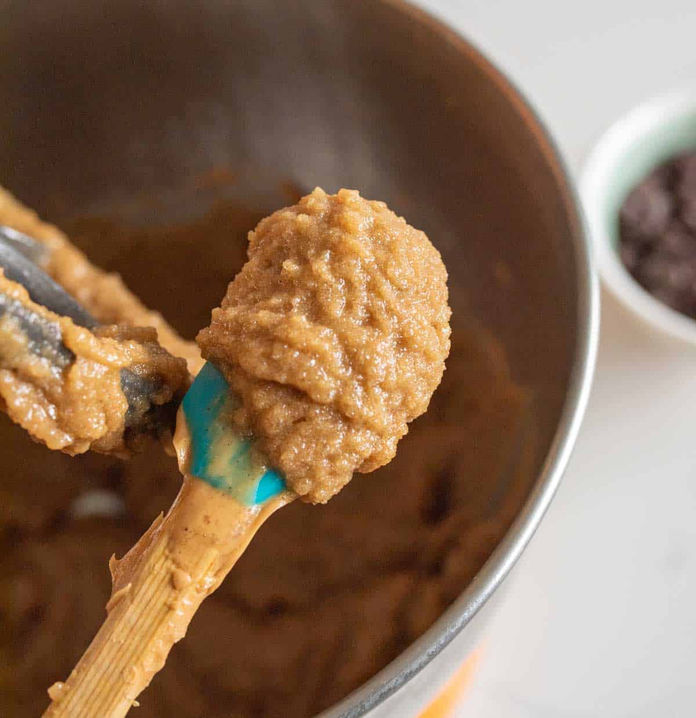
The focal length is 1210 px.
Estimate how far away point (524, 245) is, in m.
0.364
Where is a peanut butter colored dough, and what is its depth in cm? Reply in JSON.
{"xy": [331, 336], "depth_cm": 26.2}
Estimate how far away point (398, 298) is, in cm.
26.9
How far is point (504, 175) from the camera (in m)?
0.369
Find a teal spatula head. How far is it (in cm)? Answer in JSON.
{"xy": [225, 442], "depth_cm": 27.0}
